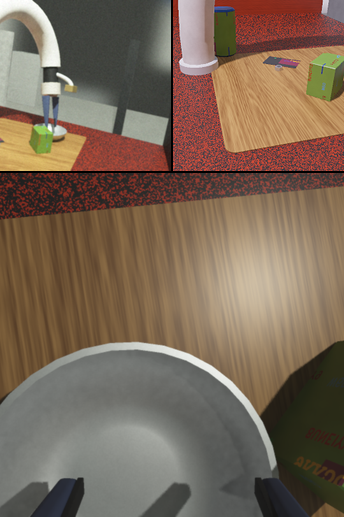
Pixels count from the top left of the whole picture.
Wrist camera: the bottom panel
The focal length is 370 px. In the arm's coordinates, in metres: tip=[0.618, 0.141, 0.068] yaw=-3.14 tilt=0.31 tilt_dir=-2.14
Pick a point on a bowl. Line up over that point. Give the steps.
Bowl: pixel (122, 439)
Where the gripper would land: (154, 459)
Error right in the image ~ -0.015 m
Error up in the image ~ 0.010 m
Image right, in the arm's axes = (cos(yaw), sin(yaw)) = (cos(-3.14), sin(-3.14)) = (-1.000, -0.002)
Image up, in the arm's axes = (-sin(yaw), cos(yaw)) = (0.002, -1.000)
Move = error right * image right + error up * image up = -0.015 * (-1.000, -0.002) + 0.010 * (0.002, -1.000) = (0.015, -0.010) m
Target = tip + move = (0.618, 0.141) + (0.015, -0.010) = (0.633, 0.131) m
Distance to move = sqrt(0.015**2 + (-0.010)**2) = 0.018 m
Lined up before moving (within 0.02 m)? 0.018 < 0.02, so yes
